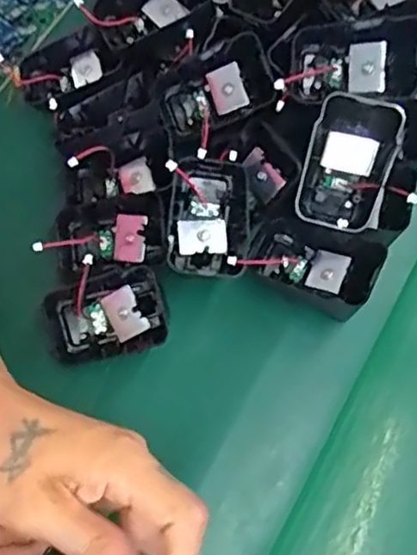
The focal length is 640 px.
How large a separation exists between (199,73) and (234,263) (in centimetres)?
12.8

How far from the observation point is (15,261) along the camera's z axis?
397mm

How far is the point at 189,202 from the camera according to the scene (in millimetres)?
373

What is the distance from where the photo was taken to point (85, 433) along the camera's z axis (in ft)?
0.887

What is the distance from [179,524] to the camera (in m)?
0.252

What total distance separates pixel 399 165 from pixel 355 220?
40mm

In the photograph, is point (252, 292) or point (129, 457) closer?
point (129, 457)

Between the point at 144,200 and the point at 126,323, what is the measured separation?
0.071 metres

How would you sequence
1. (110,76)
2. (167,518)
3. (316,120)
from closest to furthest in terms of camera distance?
1. (167,518)
2. (316,120)
3. (110,76)

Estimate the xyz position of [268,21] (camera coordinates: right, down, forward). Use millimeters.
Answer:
(36, -154, 397)

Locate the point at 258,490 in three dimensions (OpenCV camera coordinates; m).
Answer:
(0.027, 0.116, 0.344)

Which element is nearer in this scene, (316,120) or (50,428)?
(50,428)

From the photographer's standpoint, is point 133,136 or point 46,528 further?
point 133,136

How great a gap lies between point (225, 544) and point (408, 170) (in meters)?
0.230

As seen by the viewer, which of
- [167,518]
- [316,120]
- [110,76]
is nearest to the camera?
[167,518]

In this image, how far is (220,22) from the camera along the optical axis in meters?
0.409

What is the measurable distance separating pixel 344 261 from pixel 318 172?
0.054m

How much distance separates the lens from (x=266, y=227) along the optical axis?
0.382m

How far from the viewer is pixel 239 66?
0.385 m

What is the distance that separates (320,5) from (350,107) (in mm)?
76

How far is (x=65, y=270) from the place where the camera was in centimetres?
38.1

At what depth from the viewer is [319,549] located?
0.338 meters

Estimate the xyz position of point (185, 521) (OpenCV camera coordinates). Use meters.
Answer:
(-0.009, 0.098, 0.252)
